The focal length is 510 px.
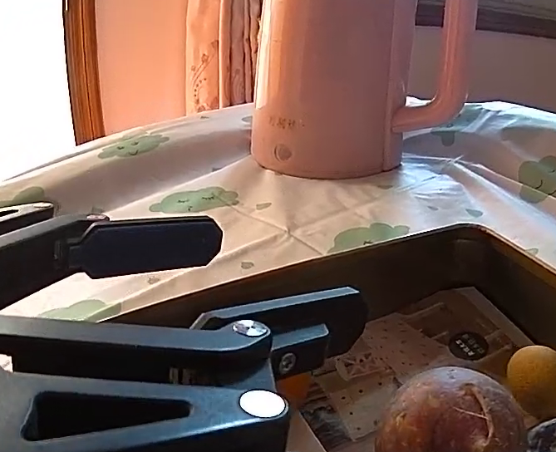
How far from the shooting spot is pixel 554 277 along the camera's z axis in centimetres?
19.2

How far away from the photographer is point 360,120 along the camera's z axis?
411 mm

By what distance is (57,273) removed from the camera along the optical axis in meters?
0.150

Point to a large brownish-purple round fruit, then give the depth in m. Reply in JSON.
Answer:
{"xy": [450, 444], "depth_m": 0.121}

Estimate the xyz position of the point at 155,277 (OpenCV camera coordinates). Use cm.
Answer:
(-7.3, 2.8, 29.6)

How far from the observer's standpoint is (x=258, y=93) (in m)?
0.450

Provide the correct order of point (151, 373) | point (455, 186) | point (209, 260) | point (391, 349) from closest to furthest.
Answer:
point (151, 373)
point (209, 260)
point (391, 349)
point (455, 186)

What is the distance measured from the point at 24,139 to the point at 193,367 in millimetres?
1109

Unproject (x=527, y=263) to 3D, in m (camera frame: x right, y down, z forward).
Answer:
(0.110, 0.015, 0.208)

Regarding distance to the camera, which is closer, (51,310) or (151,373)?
(151,373)

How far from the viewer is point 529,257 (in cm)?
20.6

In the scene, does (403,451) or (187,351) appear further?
(403,451)

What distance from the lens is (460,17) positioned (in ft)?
1.173

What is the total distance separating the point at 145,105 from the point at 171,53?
0.402 feet

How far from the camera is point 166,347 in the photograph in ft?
0.302

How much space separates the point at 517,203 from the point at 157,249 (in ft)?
0.917

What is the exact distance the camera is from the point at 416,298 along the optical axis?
0.247 metres

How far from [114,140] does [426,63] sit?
3.198ft
